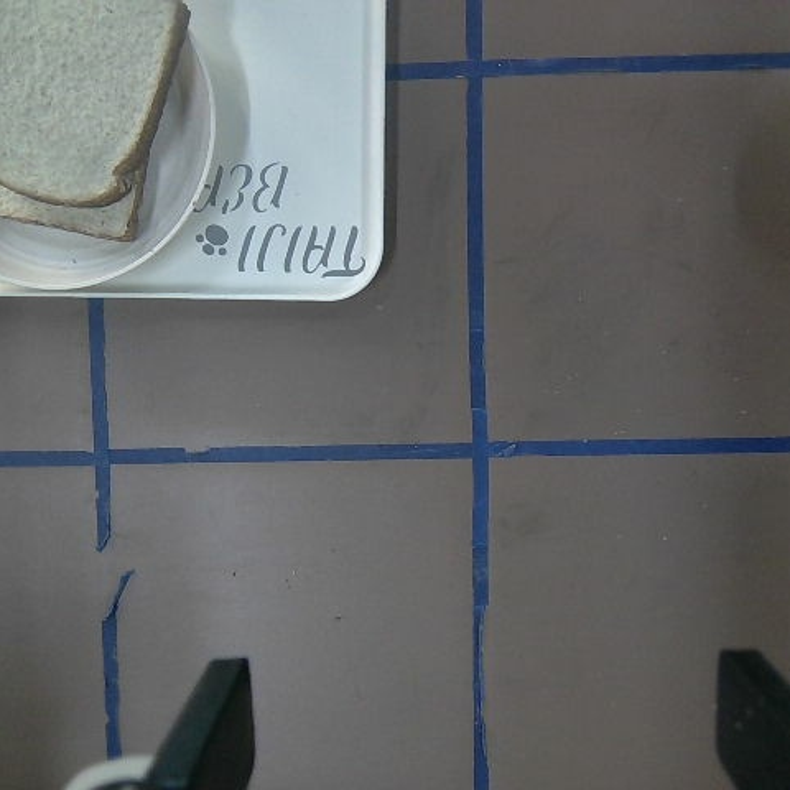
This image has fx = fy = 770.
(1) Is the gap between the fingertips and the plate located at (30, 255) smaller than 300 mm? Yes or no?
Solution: No
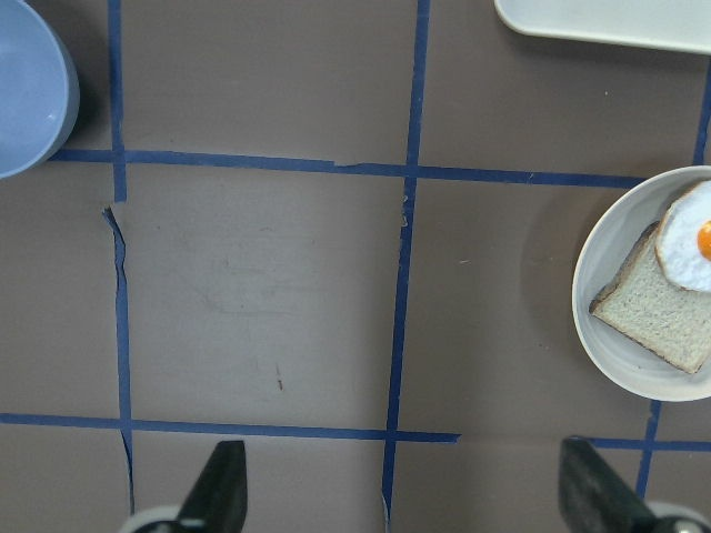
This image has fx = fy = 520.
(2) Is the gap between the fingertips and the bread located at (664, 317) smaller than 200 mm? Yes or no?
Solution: No
